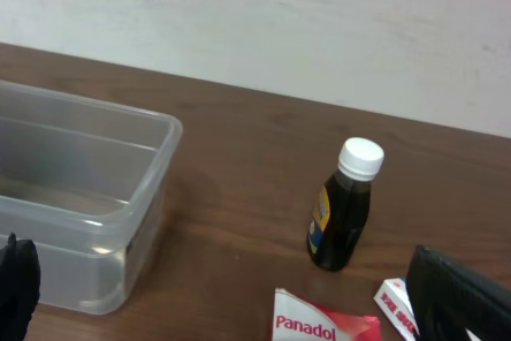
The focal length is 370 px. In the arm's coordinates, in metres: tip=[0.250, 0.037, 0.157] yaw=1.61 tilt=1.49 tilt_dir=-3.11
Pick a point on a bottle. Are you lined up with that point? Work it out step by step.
Bottle: pixel (342, 207)
Where the gripper would land if it went straight down: below the image
Offset right in the image ≈ 0.101 m
Offset up in the image ≈ 0.159 m
Image right, in the arm's axes = (cos(yaw), sin(yaw)) = (cos(1.61), sin(1.61)) = (-0.039, 0.999)
Image up, in the arm's axes = (-sin(yaw), cos(yaw)) = (-0.999, -0.039)
Move = offset right × image right + offset up × image up = 0.101 × (-0.039, 0.999) + 0.159 × (-0.999, -0.039) = (-0.163, 0.095) m
Target = tip + move = (0.250, 0.037) + (-0.163, 0.095) = (0.087, 0.132) m
Length of the move = √((-0.163)² + 0.095²) = 0.189 m
Lined up (within 0.02 m)? 0.189 ≥ 0.02, so no
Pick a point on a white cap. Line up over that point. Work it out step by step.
White cap: pixel (361, 154)
Where the gripper would land if it went straight down: below the image
Offset right in the image ≈ 0.107 m
Offset up in the image ≈ 0.164 m
Image right, in the arm's axes = (cos(yaw), sin(yaw)) = (cos(1.61), sin(1.61)) = (-0.039, 0.999)
Image up, in the arm's axes = (-sin(yaw), cos(yaw)) = (-0.999, -0.039)
Move = offset right × image right + offset up × image up = 0.107 × (-0.039, 0.999) + 0.164 × (-0.999, -0.039) = (-0.168, 0.100) m
Target = tip + move = (0.250, 0.037) + (-0.168, 0.100) = (0.082, 0.137) m
Length of the move = √((-0.168)² + 0.100²) = 0.196 m
Lined up already (within 0.02 m)? 0.196 ≥ 0.02, so no
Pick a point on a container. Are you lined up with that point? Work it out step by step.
Container: pixel (73, 196)
Where the gripper would land if it went straight down: below the image
Offset right in the image ≈ -0.130 m
Offset up in the image ≈ 0.215 m
Image right, in the arm's axes = (cos(yaw), sin(yaw)) = (cos(1.61), sin(1.61)) = (-0.039, 0.999)
Image up, in the arm's axes = (-sin(yaw), cos(yaw)) = (-0.999, -0.039)
Move = offset right × image right + offset up × image up = -0.130 × (-0.039, 0.999) + 0.215 × (-0.999, -0.039) = (-0.210, -0.138) m
Target = tip + move = (0.250, 0.037) + (-0.210, -0.138) = (0.040, -0.101) m
Length of the move = √((-0.210)² + (-0.138)²) = 0.251 m
Lined up (within 0.02 m)? 0.251 ≥ 0.02, so no
